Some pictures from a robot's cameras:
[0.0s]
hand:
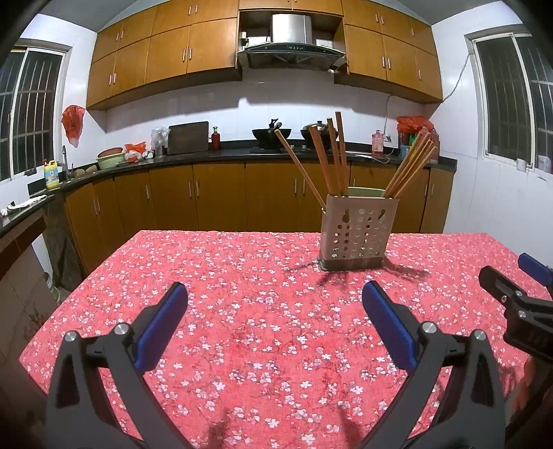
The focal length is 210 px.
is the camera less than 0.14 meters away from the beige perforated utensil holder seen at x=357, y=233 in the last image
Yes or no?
No.

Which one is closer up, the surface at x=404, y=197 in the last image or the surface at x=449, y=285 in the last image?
The surface at x=449, y=285 in the last image.

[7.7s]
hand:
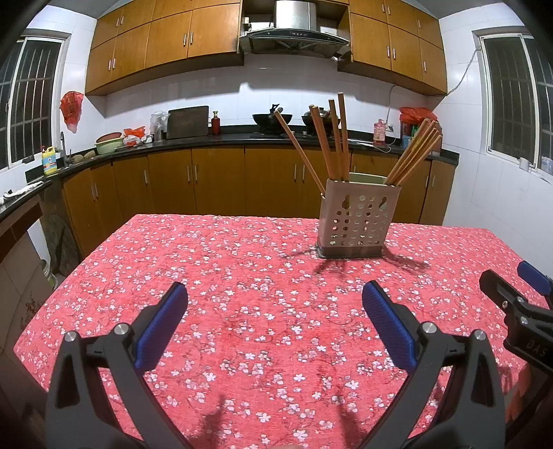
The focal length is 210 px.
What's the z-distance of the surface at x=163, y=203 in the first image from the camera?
It's roughly 1.48 meters from the lens.

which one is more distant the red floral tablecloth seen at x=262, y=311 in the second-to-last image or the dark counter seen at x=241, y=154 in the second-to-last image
I'd go with the dark counter.

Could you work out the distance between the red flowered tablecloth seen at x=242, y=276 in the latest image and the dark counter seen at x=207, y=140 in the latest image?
It comes to 1.35 meters.

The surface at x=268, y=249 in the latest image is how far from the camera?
It's 0.39 meters away.

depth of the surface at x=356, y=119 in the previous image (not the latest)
Looks like 1.82 meters.

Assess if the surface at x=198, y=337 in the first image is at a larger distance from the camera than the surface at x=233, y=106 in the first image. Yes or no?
No.

